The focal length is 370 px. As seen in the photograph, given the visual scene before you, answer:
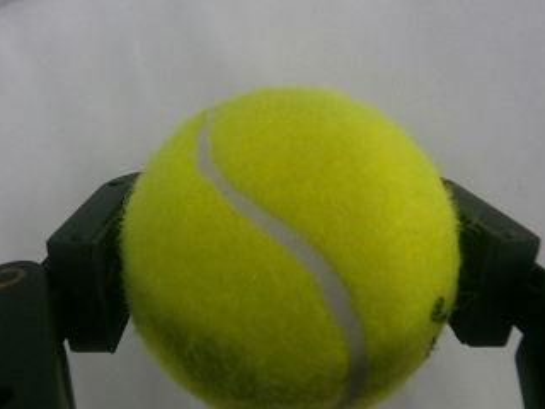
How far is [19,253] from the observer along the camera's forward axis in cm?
12.5

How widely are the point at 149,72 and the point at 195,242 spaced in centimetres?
8.9

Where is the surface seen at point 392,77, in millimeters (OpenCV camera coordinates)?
(40, -43, 127)

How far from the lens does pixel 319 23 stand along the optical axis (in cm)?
12.8

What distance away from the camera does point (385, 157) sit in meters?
0.067

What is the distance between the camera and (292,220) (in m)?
0.061

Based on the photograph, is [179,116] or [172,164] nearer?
[172,164]

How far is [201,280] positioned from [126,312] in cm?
3.2

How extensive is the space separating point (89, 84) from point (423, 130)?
11.6 centimetres

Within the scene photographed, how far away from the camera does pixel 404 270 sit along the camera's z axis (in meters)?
0.063

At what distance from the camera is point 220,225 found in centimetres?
6.2

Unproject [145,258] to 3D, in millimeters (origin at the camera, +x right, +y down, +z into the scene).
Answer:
(-23, 10, 65)

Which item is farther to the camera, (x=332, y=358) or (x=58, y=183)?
(x=58, y=183)

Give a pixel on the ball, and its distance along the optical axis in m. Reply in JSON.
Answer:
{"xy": [288, 247], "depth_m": 0.061}

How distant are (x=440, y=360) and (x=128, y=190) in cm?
11.2

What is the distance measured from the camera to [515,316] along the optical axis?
3.09 inches

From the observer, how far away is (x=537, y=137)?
0.418ft
